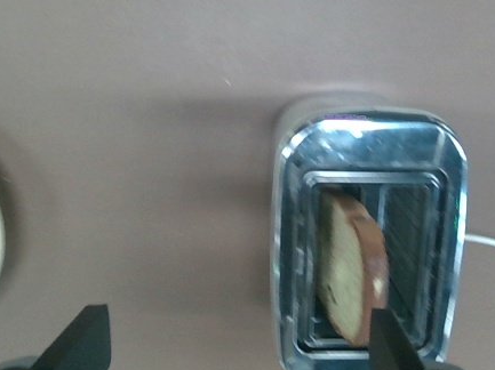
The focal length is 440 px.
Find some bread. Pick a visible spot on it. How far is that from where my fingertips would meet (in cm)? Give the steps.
Where the fingertips would meet: at (244, 318), depth ≈ 16.4 cm
Bread: at (351, 268), depth ≈ 32.5 cm
Forward = object depth - fingertip depth = 32.5 - 16.4 = 16.1 cm
Right of the fingertips ≈ 6.8 cm
Down from the fingertips ≈ 2.2 cm
Straight-line distance = sqrt(forward^2 + right^2 + down^2) = sqrt(16.1^2 + 6.8^2 + 2.2^2) = 17.6 cm
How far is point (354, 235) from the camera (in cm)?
31.5
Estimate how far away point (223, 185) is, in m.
0.535
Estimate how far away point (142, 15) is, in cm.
49.4
